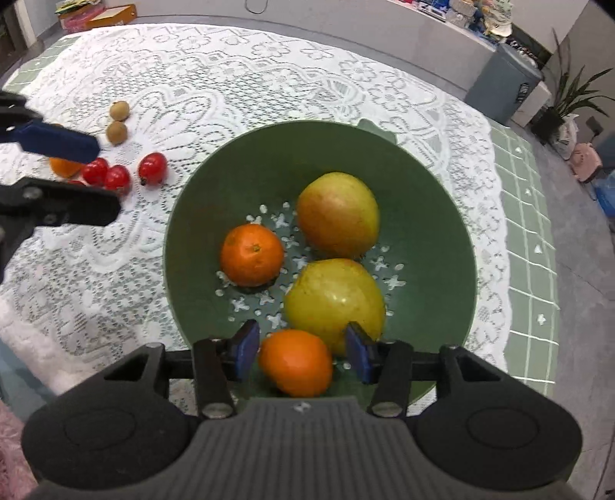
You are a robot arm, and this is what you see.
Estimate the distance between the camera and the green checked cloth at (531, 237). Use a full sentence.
The camera sees the green checked cloth at (531, 237) at a depth of 297 millimeters.
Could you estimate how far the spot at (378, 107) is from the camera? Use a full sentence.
Along the camera's viewing axis, the spot at (378, 107) is 332 millimeters out.
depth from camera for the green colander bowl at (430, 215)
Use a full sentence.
The depth at the green colander bowl at (430, 215) is 199 millimeters.
